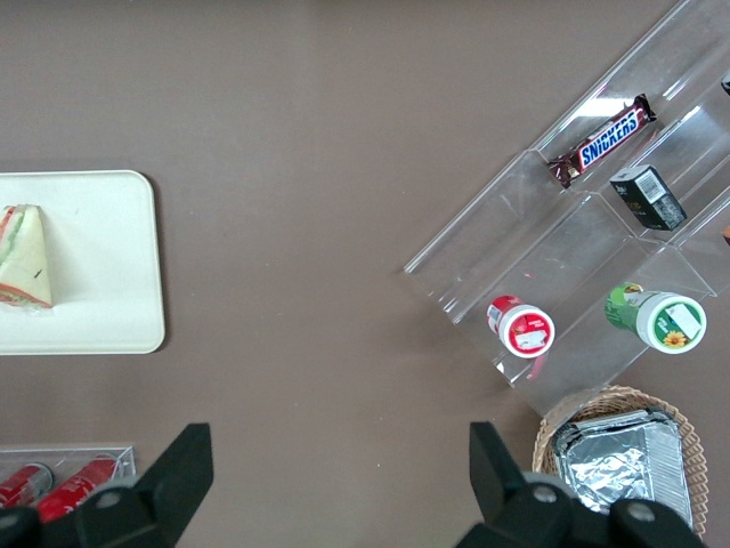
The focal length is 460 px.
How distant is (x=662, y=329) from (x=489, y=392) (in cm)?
27.8

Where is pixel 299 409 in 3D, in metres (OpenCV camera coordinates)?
(-0.103, 0.197, 0.642)

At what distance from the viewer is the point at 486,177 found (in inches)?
23.08

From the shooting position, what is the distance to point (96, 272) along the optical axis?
0.624 meters

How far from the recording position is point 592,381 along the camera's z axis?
0.557 metres

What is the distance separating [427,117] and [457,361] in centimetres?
32.9

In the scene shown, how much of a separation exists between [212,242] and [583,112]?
506 mm

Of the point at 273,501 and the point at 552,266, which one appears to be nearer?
the point at 552,266

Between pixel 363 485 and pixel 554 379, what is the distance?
31.1cm

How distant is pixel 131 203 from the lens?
605mm

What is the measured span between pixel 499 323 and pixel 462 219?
0.593ft

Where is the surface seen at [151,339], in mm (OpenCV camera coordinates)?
(-307, 96, 631)

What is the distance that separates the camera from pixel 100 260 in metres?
0.620

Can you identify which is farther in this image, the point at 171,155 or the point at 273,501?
the point at 273,501

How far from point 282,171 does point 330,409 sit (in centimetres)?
33.4

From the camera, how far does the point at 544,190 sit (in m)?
0.585

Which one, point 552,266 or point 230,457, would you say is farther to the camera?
point 230,457

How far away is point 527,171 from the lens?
58.1 cm

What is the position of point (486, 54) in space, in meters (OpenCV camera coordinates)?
(0.142, -0.269, 0.566)

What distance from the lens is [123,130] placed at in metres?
0.595

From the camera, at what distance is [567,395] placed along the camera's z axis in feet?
1.864
